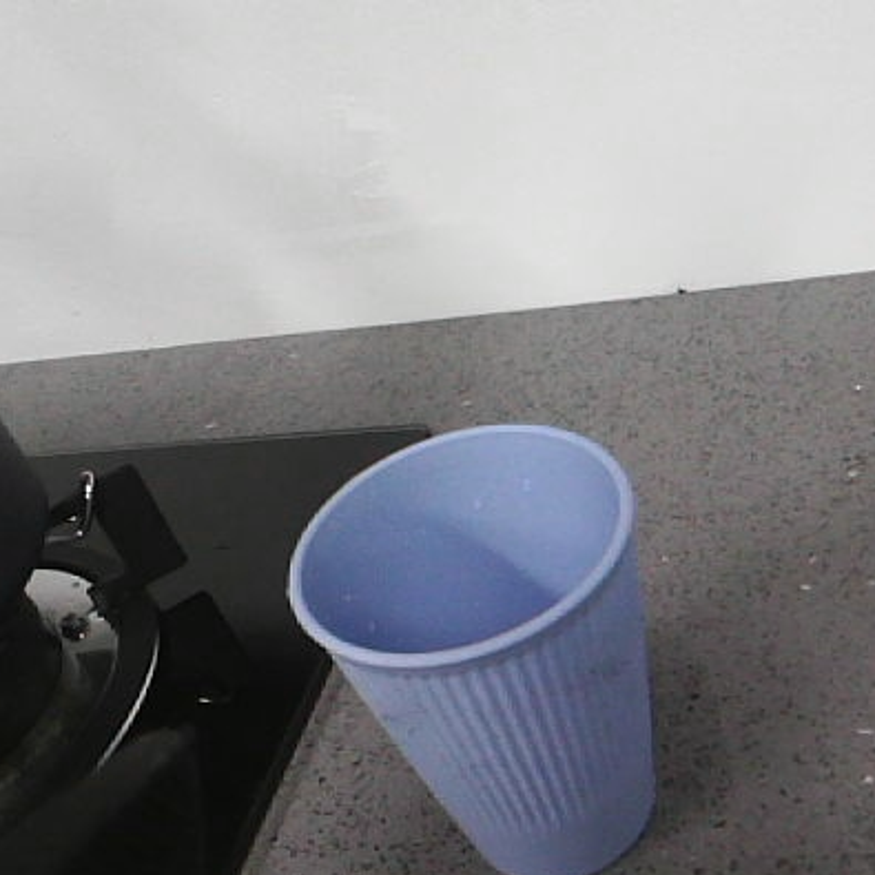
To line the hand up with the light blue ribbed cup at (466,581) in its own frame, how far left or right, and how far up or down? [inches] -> Left 1.1 in, down 2.1 in
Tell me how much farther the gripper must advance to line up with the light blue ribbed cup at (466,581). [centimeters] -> Approx. 17.5 cm
